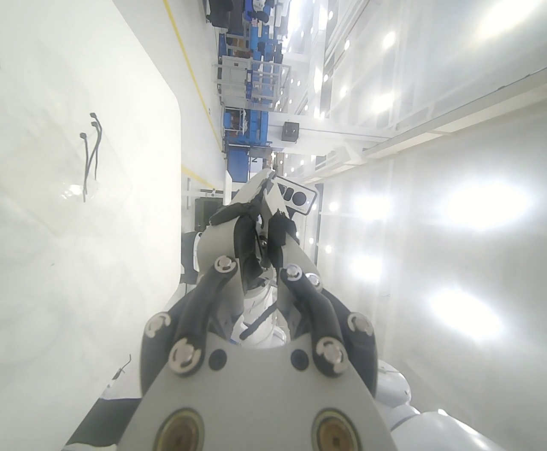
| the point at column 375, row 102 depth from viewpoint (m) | 4.65 |
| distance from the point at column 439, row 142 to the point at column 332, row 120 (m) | 2.60 |
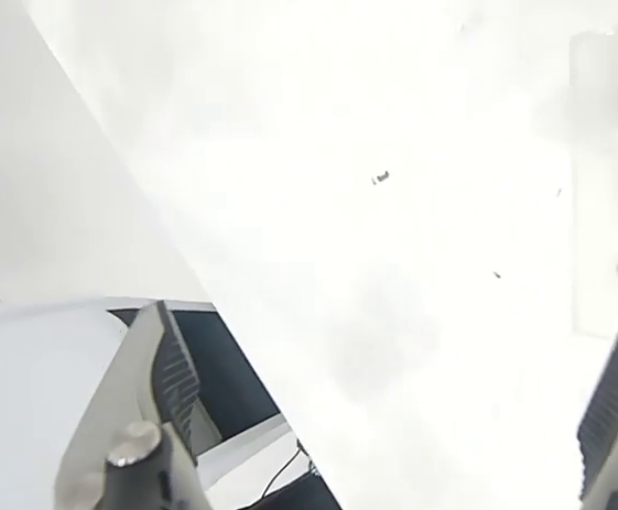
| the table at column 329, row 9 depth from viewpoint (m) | 0.24 |
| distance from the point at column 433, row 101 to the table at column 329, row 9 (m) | 0.07 |
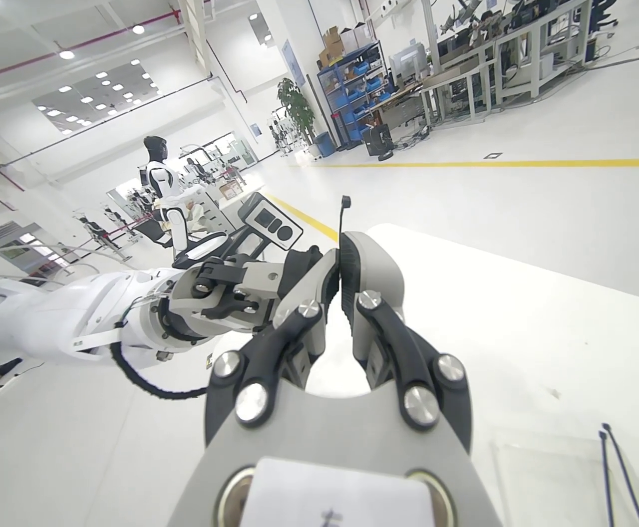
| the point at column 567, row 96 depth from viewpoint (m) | 2.50 |
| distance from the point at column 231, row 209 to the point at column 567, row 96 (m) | 4.49 |
